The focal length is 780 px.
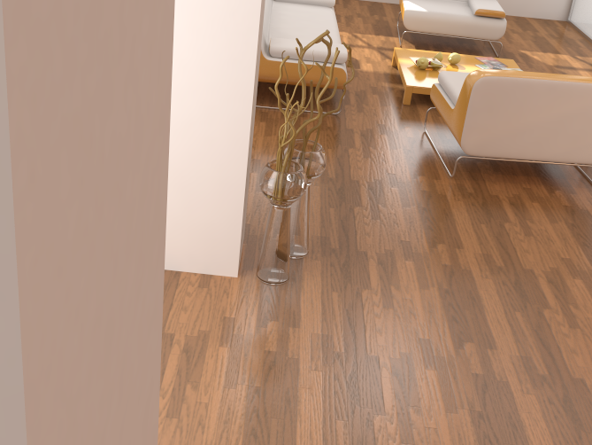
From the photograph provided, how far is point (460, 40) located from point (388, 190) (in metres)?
3.68

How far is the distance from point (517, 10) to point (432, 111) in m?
3.75

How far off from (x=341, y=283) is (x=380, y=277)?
20 cm

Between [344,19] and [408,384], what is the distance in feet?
18.3

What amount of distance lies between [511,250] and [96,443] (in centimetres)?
353

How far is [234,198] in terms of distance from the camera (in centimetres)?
330

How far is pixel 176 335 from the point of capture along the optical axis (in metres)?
3.07

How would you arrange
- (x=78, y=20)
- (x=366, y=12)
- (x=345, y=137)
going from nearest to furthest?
(x=78, y=20), (x=345, y=137), (x=366, y=12)

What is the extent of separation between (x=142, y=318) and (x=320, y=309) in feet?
8.24

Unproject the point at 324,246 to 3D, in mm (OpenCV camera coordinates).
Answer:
(136, 116, 3805)

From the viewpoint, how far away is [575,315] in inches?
139

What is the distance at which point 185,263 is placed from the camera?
3.46 metres

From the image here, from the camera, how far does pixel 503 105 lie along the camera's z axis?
174 inches

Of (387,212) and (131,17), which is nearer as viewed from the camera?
(131,17)

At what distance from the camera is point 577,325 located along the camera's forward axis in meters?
3.45

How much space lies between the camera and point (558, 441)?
280 centimetres

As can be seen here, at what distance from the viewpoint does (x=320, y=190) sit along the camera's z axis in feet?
14.3

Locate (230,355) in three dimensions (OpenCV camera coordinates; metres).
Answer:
(-0.25, 0.50, 3.01)

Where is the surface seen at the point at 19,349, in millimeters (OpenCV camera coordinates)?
(-153, 70, 432)

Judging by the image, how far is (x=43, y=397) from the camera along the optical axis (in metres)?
0.49

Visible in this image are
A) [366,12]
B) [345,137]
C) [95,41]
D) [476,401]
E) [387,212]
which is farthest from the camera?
[366,12]

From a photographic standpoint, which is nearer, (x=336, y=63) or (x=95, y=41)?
(x=95, y=41)

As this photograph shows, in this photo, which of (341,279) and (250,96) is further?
(341,279)
